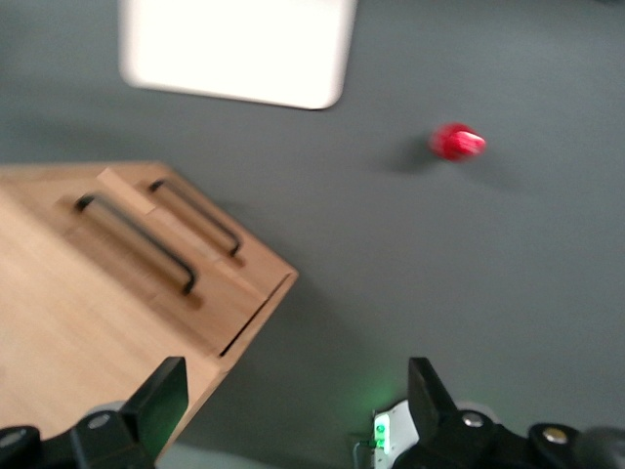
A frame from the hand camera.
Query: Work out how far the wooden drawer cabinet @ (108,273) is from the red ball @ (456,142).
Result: The 3D distance between the wooden drawer cabinet @ (108,273) and the red ball @ (456,142) comes to 17.8 inches.
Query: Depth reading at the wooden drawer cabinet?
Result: From where the picture was taken, the wooden drawer cabinet is about 15.4 inches away.
